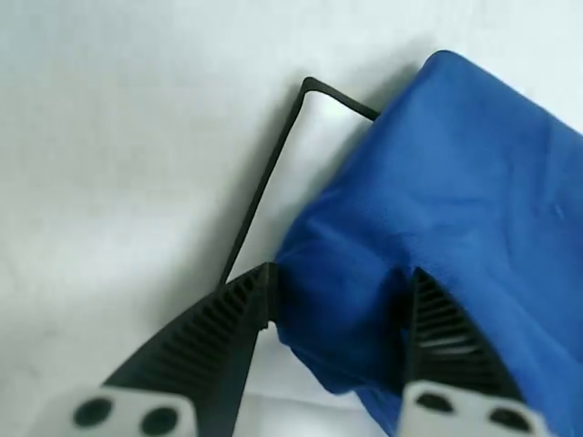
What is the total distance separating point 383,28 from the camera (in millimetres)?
177

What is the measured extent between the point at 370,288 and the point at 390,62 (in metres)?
0.11

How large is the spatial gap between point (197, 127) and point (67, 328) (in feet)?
0.30

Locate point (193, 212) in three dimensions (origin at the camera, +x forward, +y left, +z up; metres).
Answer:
(0.164, 0.043, 0.003)

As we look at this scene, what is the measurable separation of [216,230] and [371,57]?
9.9 centimetres

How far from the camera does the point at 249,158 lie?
0.551 ft

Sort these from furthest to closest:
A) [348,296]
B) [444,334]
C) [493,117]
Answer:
[493,117]
[348,296]
[444,334]

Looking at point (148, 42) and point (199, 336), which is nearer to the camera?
point (199, 336)

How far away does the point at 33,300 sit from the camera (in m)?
0.15

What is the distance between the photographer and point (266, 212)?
0.483ft

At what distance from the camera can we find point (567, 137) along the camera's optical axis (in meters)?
0.16

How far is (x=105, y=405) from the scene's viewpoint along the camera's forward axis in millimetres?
74

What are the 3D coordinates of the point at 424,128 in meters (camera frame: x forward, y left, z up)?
(0.144, -0.043, 0.031)

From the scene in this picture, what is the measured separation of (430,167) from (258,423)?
12.5 centimetres

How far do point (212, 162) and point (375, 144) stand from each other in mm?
66

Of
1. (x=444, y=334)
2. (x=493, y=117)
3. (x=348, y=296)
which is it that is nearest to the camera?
(x=444, y=334)

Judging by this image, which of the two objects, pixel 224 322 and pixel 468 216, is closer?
pixel 224 322

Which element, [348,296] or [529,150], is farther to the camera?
[529,150]

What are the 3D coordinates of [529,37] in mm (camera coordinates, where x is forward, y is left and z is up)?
(192, -107, 85)

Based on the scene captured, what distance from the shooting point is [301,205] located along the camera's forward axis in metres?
0.15

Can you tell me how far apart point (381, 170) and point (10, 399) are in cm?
16.0

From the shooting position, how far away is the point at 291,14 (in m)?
0.17

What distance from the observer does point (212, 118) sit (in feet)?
0.54
